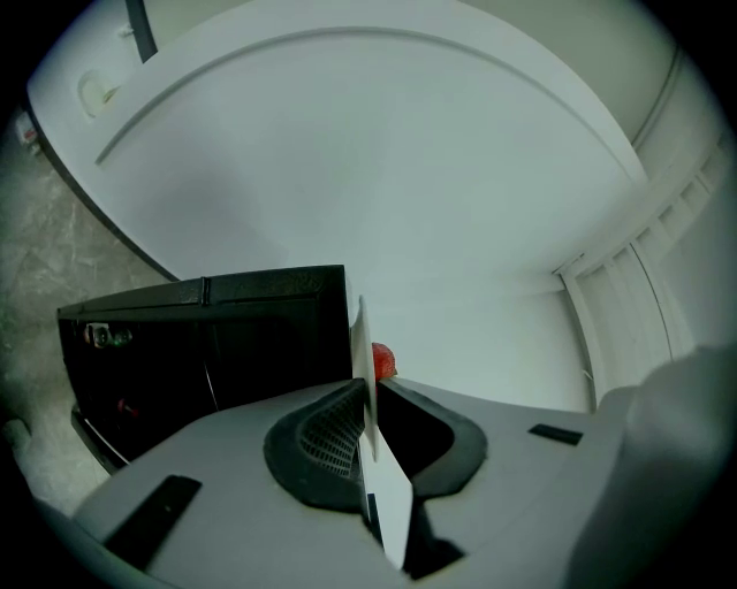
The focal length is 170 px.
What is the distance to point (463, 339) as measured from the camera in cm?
85.3

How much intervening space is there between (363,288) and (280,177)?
0.587m

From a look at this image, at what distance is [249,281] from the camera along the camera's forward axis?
0.111m

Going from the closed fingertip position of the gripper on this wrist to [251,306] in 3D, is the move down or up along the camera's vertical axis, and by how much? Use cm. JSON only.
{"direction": "up", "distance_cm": 4.4}

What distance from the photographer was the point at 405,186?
0.444 m

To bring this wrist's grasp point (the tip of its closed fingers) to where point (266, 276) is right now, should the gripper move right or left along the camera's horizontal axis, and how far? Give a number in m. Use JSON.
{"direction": "left", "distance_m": 0.081}

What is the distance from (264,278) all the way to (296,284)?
0.99 inches

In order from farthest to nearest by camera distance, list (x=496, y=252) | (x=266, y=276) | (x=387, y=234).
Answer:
1. (x=496, y=252)
2. (x=387, y=234)
3. (x=266, y=276)

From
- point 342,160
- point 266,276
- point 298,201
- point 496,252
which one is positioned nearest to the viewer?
point 266,276

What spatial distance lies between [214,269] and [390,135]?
83.7 cm

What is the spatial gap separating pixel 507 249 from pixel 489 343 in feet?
1.713

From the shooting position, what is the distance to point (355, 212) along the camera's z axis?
0.510 m

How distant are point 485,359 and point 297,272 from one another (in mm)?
1042

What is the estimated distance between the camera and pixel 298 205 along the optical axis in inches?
18.18

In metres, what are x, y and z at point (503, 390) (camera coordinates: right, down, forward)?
(0.732, 0.533, 0.746)

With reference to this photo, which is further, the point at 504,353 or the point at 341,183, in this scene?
the point at 504,353

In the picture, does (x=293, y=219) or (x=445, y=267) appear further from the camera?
(x=445, y=267)

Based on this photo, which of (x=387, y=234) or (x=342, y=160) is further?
(x=387, y=234)

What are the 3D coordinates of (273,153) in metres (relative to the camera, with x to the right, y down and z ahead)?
(-0.231, -0.335, 0.313)

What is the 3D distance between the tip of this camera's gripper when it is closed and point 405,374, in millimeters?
763

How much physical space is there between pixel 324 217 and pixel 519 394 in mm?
1317

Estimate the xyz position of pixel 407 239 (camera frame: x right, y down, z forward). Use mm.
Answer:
(138, -207, 637)

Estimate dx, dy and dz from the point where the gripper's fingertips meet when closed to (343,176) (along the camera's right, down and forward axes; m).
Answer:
(-0.079, -0.363, 0.293)

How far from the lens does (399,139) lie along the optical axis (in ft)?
1.067

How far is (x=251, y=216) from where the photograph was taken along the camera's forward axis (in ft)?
1.509

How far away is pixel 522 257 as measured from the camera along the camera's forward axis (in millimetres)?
816

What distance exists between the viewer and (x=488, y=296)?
0.956m
